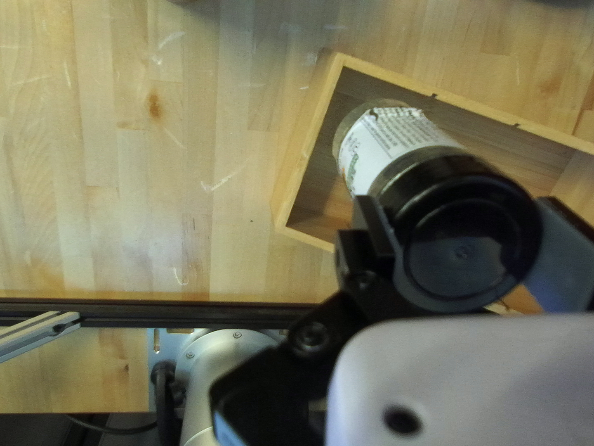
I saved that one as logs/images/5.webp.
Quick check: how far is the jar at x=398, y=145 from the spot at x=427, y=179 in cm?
3.5 centimetres

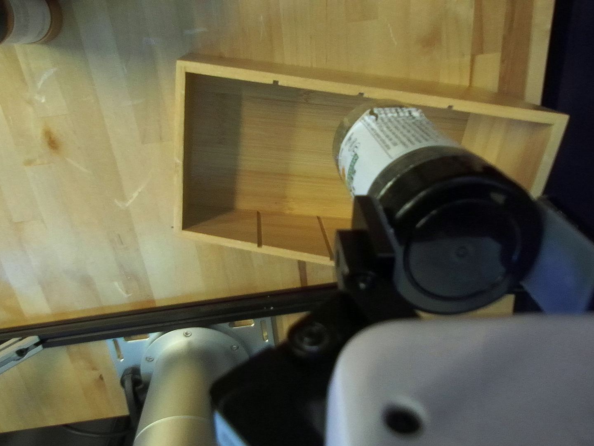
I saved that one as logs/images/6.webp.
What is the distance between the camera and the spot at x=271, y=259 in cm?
46.9 centimetres

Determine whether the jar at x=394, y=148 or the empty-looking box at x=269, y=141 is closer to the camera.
the jar

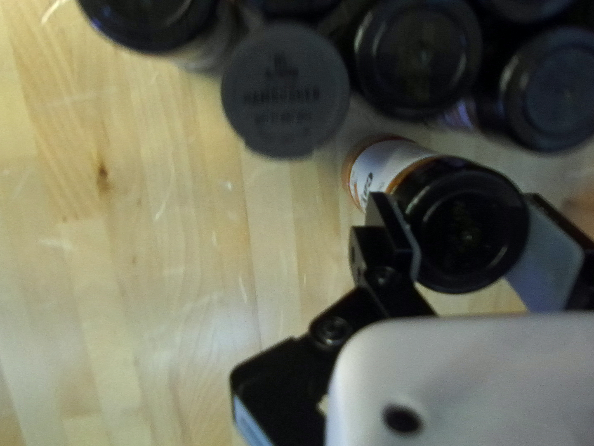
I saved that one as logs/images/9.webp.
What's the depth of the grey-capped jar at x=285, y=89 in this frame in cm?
13.4 centimetres

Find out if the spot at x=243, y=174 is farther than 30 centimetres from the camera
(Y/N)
N

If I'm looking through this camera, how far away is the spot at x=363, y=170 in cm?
20.7 centimetres

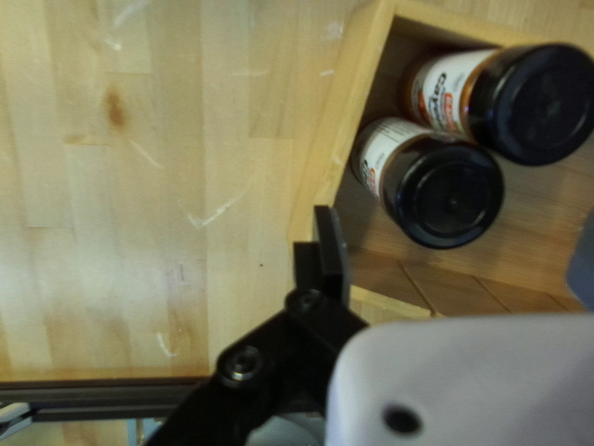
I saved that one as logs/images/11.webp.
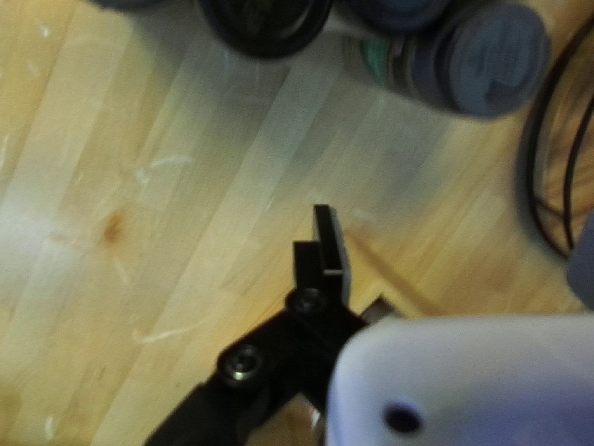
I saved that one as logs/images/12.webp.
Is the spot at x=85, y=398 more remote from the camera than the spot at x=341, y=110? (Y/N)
Y

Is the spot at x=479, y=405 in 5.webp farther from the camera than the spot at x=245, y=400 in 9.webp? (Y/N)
N

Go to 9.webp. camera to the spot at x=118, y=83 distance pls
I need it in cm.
23.5 centimetres

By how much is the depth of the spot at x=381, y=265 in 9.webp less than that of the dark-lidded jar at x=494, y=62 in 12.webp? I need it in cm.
3.0 centimetres

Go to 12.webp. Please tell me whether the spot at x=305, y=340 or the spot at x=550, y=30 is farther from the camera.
the spot at x=550, y=30

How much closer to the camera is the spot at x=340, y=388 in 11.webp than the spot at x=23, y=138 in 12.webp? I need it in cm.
15.0 centimetres

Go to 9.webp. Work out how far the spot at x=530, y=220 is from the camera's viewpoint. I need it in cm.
14.7 centimetres

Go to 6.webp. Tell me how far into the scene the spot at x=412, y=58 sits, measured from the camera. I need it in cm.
39.3 centimetres

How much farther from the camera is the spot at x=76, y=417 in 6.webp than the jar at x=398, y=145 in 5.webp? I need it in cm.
35.9 centimetres

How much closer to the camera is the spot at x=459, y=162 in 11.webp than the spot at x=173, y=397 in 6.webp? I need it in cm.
27.4 centimetres

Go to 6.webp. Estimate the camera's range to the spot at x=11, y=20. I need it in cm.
26.8 centimetres

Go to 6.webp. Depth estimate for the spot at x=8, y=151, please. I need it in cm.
39.1 centimetres

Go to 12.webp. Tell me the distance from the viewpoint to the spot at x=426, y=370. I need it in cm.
8.2 centimetres

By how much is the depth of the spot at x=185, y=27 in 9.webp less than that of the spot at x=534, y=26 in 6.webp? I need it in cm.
25.8 centimetres

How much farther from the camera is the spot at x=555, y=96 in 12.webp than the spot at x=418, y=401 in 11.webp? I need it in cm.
20.6 centimetres

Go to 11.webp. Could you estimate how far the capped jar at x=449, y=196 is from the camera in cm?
17.1 centimetres

